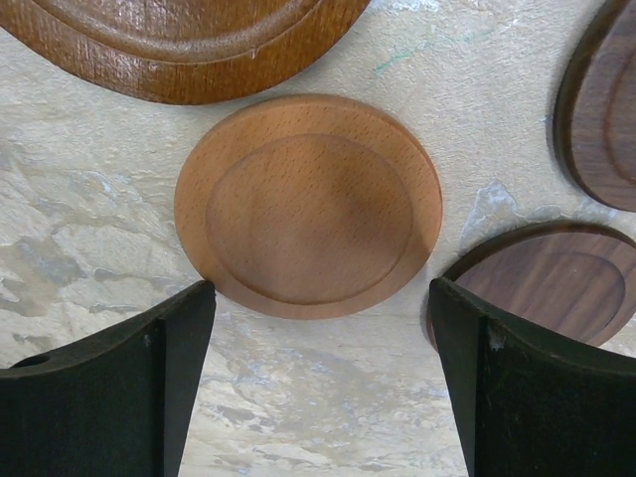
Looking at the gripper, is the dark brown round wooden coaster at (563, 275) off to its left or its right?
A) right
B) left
A) right
